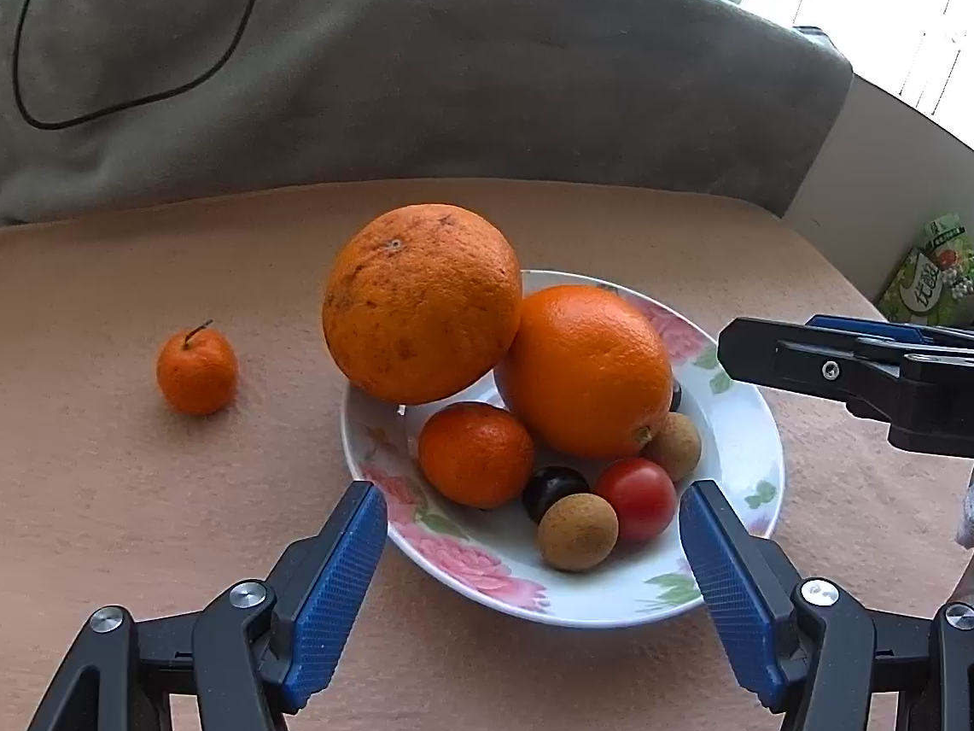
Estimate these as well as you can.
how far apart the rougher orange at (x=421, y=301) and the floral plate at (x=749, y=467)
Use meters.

0.147 m.

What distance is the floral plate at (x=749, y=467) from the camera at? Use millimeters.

203 mm.

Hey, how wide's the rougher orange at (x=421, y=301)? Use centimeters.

6.8 cm.

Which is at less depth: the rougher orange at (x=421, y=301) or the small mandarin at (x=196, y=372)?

The rougher orange.

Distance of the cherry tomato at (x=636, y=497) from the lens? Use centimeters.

17.7 cm.

